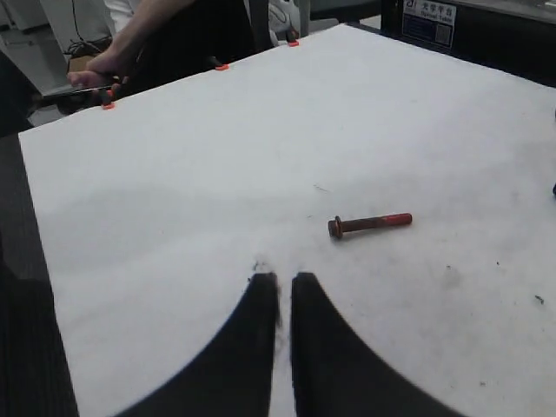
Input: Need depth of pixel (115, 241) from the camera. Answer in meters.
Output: Approx. 0.397 m.
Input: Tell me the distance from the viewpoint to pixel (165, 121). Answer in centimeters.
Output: Approx. 58.4 cm.
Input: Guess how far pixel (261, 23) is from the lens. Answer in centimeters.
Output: Approx. 123.8 cm.
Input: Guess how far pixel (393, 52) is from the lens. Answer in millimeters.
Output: Approx. 686 mm.
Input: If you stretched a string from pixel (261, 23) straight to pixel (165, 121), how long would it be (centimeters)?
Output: Approx. 76.7 cm.
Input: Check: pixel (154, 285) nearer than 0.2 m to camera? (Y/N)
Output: N.
